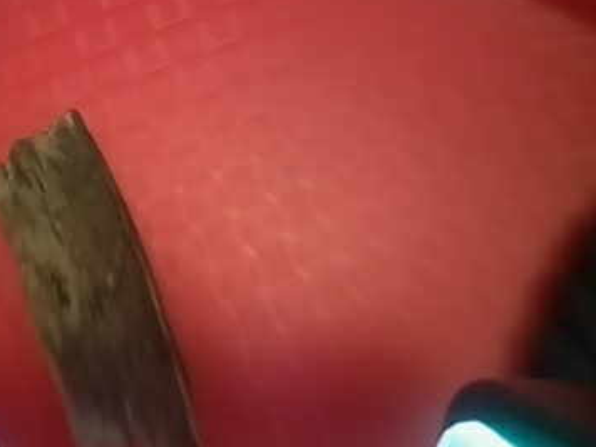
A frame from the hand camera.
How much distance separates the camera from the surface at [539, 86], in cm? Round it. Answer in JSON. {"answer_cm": 12}
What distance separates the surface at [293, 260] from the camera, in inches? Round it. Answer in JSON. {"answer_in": 4}
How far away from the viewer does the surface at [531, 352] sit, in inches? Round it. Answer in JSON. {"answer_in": 4}
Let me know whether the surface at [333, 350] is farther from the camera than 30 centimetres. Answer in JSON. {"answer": false}
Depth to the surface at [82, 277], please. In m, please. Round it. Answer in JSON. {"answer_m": 0.09}
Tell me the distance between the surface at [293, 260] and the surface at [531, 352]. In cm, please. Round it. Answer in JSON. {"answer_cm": 5}
